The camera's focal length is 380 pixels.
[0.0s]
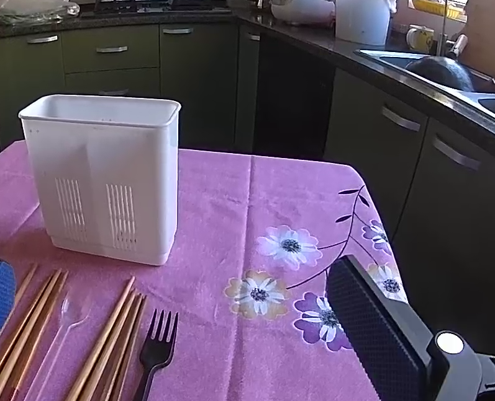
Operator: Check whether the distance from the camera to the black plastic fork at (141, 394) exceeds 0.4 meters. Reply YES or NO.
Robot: NO.
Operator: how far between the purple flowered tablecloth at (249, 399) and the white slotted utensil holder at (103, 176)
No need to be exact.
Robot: Taking depth into account, the purple flowered tablecloth at (249, 399) and the white slotted utensil holder at (103, 176) are 0.22 meters apart.
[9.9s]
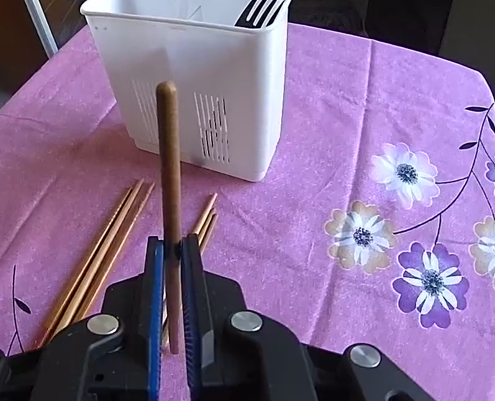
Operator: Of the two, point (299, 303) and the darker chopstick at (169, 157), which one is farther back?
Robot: Given point (299, 303) and the darker chopstick at (169, 157), the farther one from the lens is point (299, 303).
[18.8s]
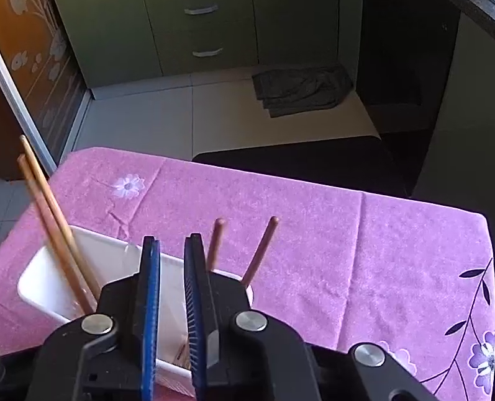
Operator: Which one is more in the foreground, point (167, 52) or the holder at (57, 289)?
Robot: In the comparison between point (167, 52) and the holder at (57, 289), the closer to the camera is the holder at (57, 289).
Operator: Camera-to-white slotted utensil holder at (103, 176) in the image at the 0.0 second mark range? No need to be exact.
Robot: The white slotted utensil holder at (103, 176) in the image at the 0.0 second mark appears at a camera distance of 0.32 meters.
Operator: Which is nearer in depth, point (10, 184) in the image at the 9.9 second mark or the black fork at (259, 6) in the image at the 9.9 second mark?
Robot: Looking at point (10, 184) in the image at the 9.9 second mark and the black fork at (259, 6) in the image at the 9.9 second mark, the camera sits closer to the black fork at (259, 6) in the image at the 9.9 second mark.
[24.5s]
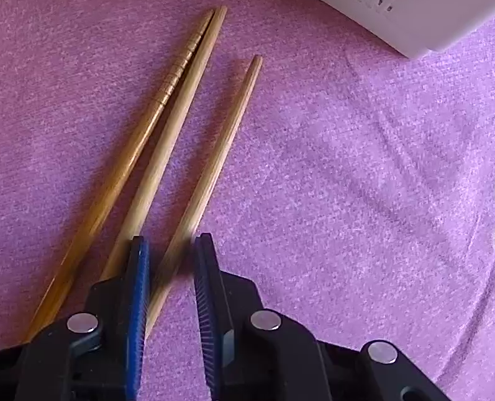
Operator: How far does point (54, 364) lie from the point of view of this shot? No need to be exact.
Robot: Relative to the camera, point (54, 364) sits at a depth of 0.06 meters.
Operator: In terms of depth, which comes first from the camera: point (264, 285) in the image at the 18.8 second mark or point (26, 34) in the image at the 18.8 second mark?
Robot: Of point (264, 285) in the image at the 18.8 second mark and point (26, 34) in the image at the 18.8 second mark, nearest the camera position is point (264, 285) in the image at the 18.8 second mark.
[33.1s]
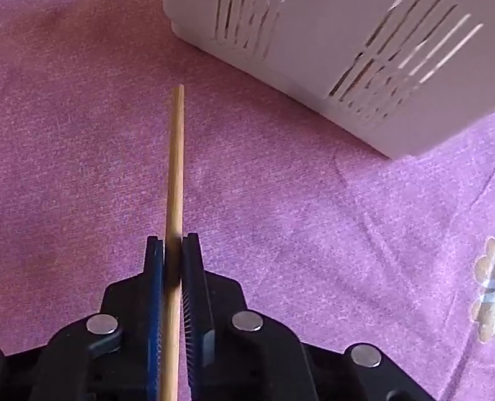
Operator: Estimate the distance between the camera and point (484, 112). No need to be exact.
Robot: The z-distance from the camera to point (484, 112) is 0.11 meters.
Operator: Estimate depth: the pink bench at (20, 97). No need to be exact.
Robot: From the lens, the pink bench at (20, 97) is about 0.15 meters away.
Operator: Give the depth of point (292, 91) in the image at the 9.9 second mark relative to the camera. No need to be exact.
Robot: Looking through the camera, point (292, 91) in the image at the 9.9 second mark is about 0.40 meters away.
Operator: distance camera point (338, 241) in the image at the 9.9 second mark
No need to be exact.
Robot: The range from the camera to point (338, 241) in the image at the 9.9 second mark is 0.30 meters.
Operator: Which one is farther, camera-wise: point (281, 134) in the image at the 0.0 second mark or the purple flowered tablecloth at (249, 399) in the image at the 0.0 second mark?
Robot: Seen from the camera, of point (281, 134) in the image at the 0.0 second mark and the purple flowered tablecloth at (249, 399) in the image at the 0.0 second mark the further one is point (281, 134) in the image at the 0.0 second mark.
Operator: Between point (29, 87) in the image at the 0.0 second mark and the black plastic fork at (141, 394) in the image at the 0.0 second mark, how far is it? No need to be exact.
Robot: The estimated distance from point (29, 87) in the image at the 0.0 second mark to the black plastic fork at (141, 394) in the image at the 0.0 second mark is 1.76 meters.
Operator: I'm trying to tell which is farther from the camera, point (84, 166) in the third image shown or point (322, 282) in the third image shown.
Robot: Comparing point (84, 166) in the third image shown with point (322, 282) in the third image shown, the object at greater depth is point (84, 166) in the third image shown.
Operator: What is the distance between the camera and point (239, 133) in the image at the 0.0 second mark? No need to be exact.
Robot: The camera is separated from point (239, 133) in the image at the 0.0 second mark by 2.01 meters.
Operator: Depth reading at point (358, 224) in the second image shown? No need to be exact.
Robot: The distance from the camera to point (358, 224) in the second image shown is 0.31 meters.
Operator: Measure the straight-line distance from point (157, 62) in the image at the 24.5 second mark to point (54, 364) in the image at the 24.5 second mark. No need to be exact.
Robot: The vector from point (157, 62) in the image at the 24.5 second mark to point (54, 364) in the image at the 24.5 second mark has a length of 0.11 meters.
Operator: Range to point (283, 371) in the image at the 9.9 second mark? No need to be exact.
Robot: Relative to the camera, point (283, 371) in the image at the 9.9 second mark sits at a depth of 0.07 meters.
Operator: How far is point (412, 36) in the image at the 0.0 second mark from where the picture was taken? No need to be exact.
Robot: The camera is separated from point (412, 36) in the image at the 0.0 second mark by 1.19 meters.
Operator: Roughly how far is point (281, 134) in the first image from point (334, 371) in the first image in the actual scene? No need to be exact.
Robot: Point (281, 134) in the first image and point (334, 371) in the first image are 1.26 meters apart.
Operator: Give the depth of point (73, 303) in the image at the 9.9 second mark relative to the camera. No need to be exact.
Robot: The estimated depth of point (73, 303) in the image at the 9.9 second mark from the camera is 0.27 meters.
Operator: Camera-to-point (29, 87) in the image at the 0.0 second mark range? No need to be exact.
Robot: In camera coordinates, point (29, 87) in the image at the 0.0 second mark has a depth of 1.56 meters.
